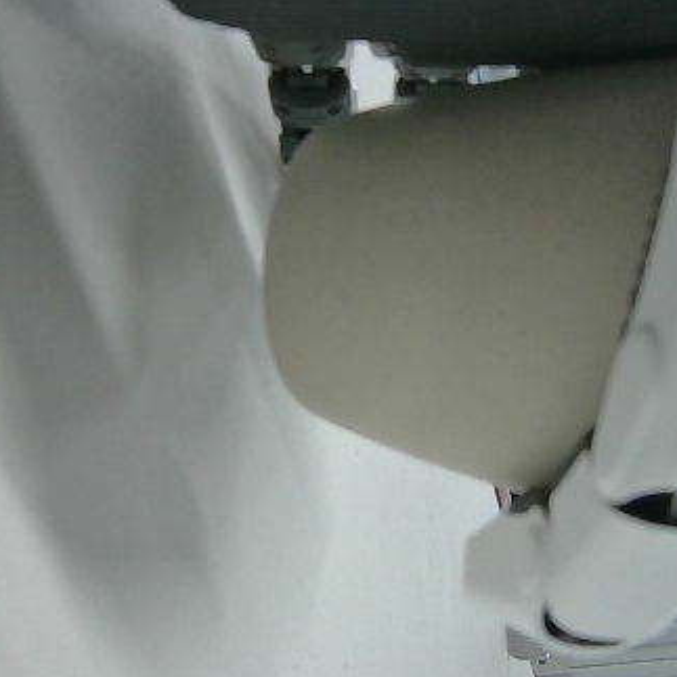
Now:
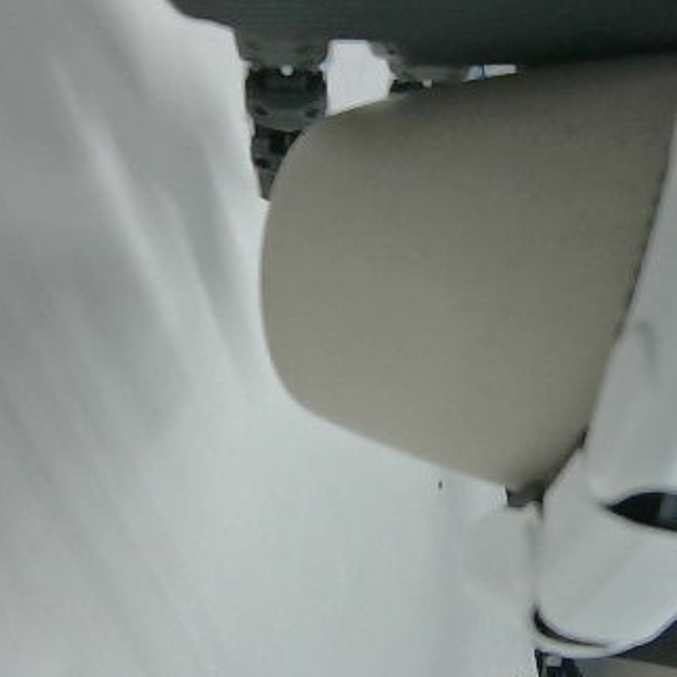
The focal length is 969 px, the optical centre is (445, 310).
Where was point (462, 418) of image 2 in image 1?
moved
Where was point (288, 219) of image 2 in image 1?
moved
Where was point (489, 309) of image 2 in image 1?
moved
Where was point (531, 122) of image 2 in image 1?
moved
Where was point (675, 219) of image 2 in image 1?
moved
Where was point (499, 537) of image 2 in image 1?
moved
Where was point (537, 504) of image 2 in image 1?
on the gripper
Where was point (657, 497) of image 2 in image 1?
on the gripper
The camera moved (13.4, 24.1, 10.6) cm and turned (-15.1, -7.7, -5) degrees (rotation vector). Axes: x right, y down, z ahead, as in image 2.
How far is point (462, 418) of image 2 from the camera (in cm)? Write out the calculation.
Same point in image 1: it moved, so can't triangulate
Depth by eye ≈ 11.6 cm
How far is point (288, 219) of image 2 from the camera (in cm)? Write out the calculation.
Same point in image 1: it moved, so can't triangulate
Depth by eye ≈ 12.6 cm
